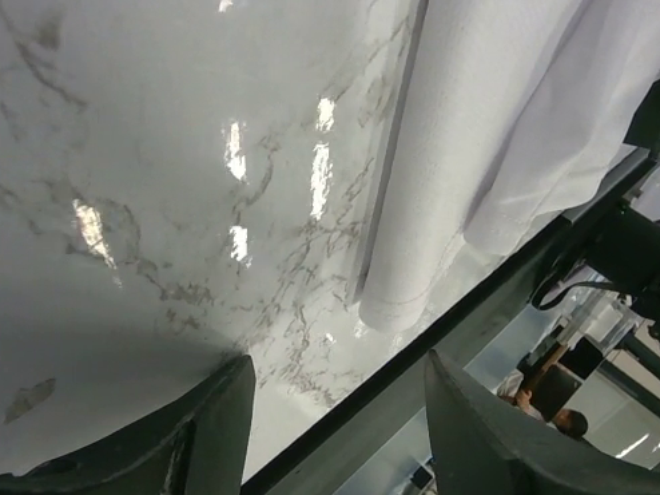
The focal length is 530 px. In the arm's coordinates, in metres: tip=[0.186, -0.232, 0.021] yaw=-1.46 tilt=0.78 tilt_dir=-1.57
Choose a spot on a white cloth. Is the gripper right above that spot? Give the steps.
White cloth: pixel (536, 70)
Going straight down, the gripper lands at: (288, 323)
Error right in the picture ≈ 0.100 m
Error up in the picture ≈ 0.042 m
Picture right, in the arm's axes = (cos(yaw), sin(yaw)) = (cos(-1.46), sin(-1.46)) = (0.111, -0.994)
Picture up, in the arm's axes = (-sin(yaw), cos(yaw)) = (0.994, 0.111)
Move = error right × picture right + error up × picture up = 0.100 × (0.111, -0.994) + 0.042 × (0.994, 0.111) = (0.053, -0.095) m
New position = tip + move = (0.186, -0.232) + (0.053, -0.095) = (0.239, -0.327) m
Length of the move = √(0.053² + (-0.095)²) = 0.109 m
Lined up (within 0.02 m)? 0.109 ≥ 0.02, so no
